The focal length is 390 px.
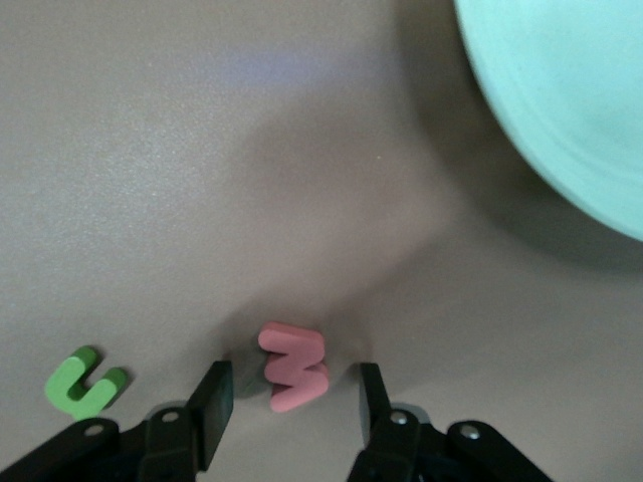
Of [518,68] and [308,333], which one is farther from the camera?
[308,333]

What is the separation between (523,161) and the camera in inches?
5.39

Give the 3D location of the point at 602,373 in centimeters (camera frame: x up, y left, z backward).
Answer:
(-5.4, -11.4, -15.8)

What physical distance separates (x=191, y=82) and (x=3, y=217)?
3.41 inches

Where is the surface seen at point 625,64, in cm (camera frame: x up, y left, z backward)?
(5.8, -9.9, -12.7)

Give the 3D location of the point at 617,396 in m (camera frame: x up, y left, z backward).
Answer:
(-0.064, -0.122, -0.161)

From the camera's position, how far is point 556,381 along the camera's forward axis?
6.26 inches

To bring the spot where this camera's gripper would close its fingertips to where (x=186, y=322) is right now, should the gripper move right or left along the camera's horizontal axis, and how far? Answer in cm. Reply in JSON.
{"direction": "left", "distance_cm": 4.3}

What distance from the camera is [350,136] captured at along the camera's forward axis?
0.445 ft

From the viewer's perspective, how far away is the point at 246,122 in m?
0.135

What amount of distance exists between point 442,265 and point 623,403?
10.1 cm

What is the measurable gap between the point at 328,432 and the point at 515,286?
97 millimetres

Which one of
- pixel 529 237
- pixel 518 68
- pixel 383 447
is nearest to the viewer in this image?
pixel 383 447

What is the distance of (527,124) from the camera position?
0.118m

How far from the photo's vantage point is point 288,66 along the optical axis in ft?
0.428

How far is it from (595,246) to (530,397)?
67mm

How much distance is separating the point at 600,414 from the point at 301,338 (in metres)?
0.131

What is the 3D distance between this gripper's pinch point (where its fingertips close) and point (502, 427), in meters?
0.089

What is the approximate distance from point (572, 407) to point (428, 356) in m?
0.067

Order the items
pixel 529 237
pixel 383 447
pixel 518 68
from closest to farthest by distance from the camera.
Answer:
pixel 383 447
pixel 518 68
pixel 529 237

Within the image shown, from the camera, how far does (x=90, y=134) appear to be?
0.135 meters

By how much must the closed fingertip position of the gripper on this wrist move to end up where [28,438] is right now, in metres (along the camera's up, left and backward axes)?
(-0.024, 0.115, -0.001)

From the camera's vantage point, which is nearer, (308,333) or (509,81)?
(509,81)

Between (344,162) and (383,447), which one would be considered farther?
(344,162)

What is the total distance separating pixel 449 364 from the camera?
157 mm

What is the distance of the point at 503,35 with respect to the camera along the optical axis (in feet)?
0.394

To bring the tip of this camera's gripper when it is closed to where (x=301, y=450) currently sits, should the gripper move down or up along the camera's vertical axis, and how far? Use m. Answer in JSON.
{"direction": "down", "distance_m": 0.030}
